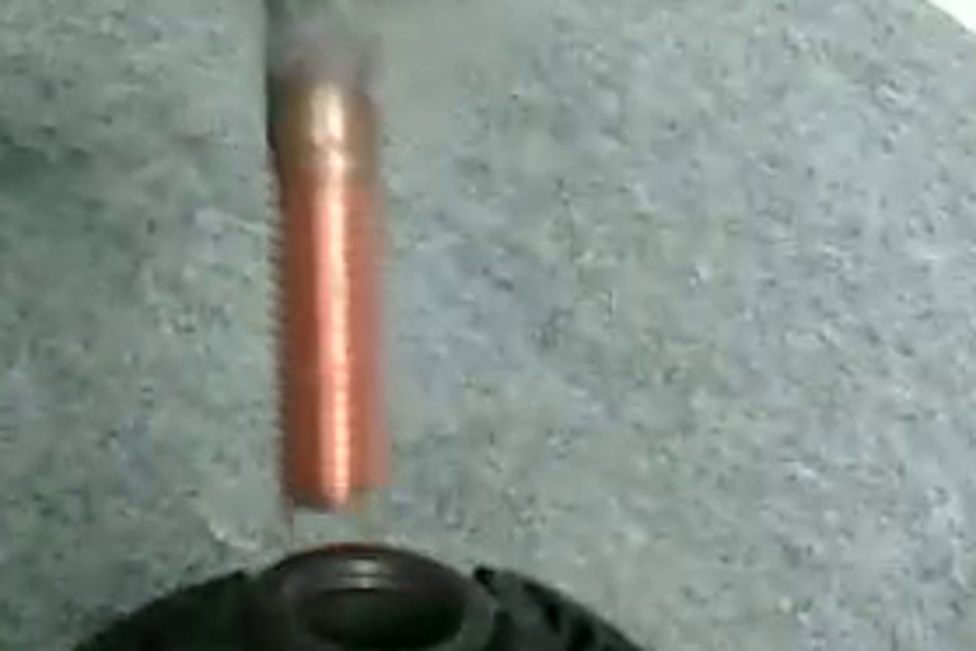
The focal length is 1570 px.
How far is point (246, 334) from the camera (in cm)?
26.2
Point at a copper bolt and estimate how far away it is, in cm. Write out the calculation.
Position in the image: (316, 110)
Edges: (323, 70), (336, 507)
Apparent size = sqrt((336 - 323)^2 + (507 - 70)^2) = 437 px
True size: about 3.3 cm
Distance = focal length * true size / apparent size = 1570 * 3.3 / 437 = 11.9 cm
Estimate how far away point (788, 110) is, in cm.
38.6
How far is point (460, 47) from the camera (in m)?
0.352
